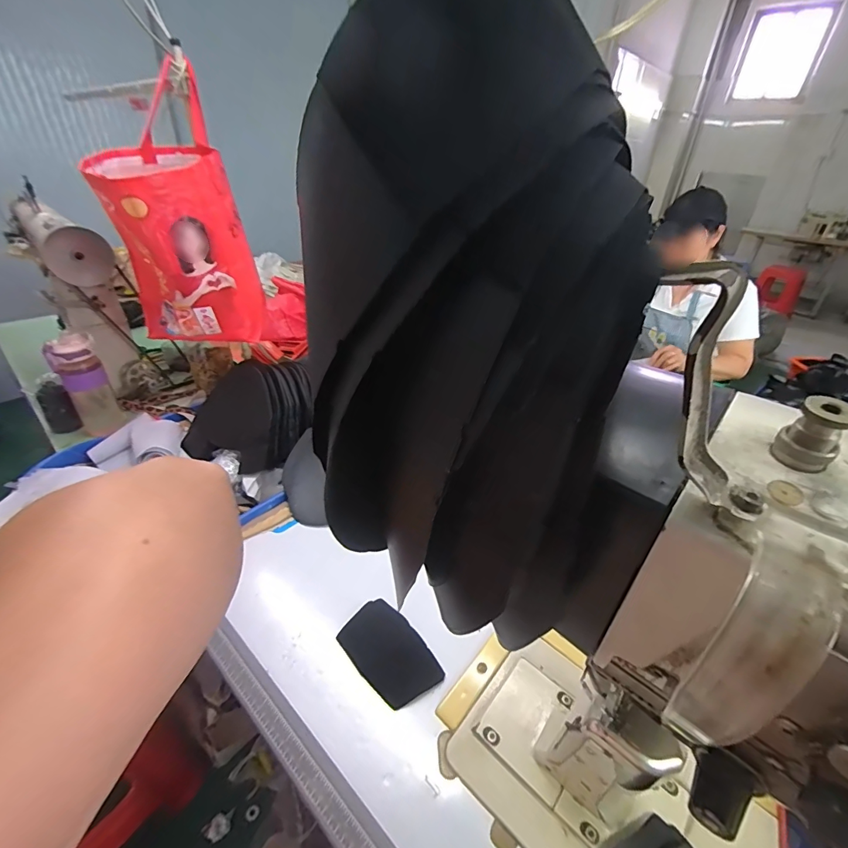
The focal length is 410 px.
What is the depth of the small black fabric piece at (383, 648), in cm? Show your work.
Opposite edges: (356, 612), (423, 694)
Real size ~ 13.7 cm
Apparent size = sqrt((423 - 356)**2 + (694 - 612)**2) = 106 px
Distance from the camera = focal length * real size / apparent size = 410 * 13.7 / 106 = 53.0 cm
